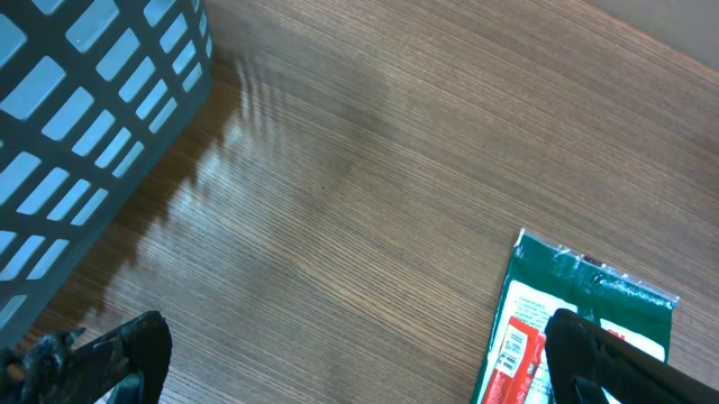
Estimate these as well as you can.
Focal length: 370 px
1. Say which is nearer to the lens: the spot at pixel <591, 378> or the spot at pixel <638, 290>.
spot at pixel <591, 378>
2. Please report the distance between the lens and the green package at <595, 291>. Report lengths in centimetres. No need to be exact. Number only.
29
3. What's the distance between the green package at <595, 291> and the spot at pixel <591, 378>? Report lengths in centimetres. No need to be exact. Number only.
26
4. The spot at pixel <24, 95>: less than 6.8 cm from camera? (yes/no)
No.
